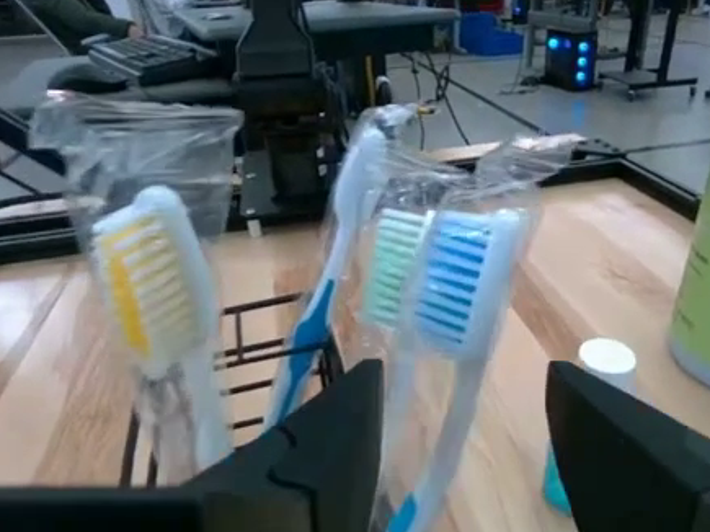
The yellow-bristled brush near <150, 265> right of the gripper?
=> No
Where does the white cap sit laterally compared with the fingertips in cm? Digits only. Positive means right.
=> +6.6
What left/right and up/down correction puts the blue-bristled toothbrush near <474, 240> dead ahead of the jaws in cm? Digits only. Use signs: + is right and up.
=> [+0.0, +3.1]
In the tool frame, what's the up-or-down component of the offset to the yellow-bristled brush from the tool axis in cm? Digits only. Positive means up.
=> +2.7
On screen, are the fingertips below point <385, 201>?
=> Yes
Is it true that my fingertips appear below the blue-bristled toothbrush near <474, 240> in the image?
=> Yes
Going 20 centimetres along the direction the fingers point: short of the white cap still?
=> No
